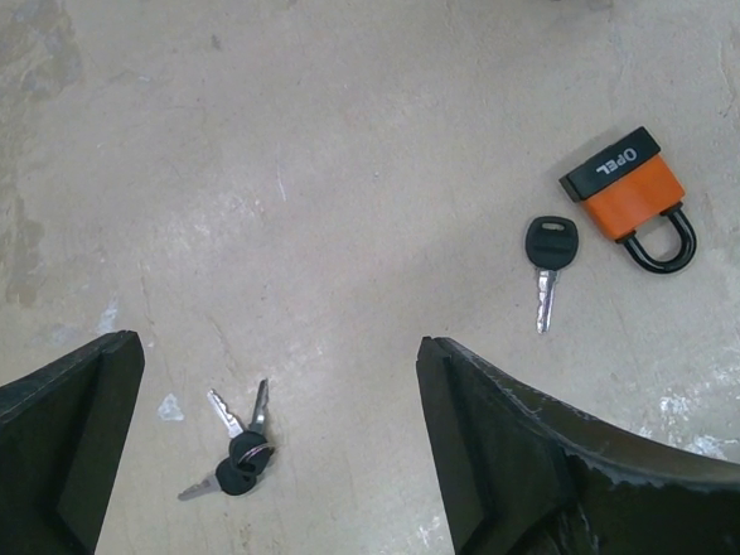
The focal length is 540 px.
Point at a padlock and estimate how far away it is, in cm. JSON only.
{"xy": [627, 189], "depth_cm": 27.0}
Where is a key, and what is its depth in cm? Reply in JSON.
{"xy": [552, 240], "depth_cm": 29.1}
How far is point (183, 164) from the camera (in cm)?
34.6
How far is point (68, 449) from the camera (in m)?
0.103
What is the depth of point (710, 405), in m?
0.274
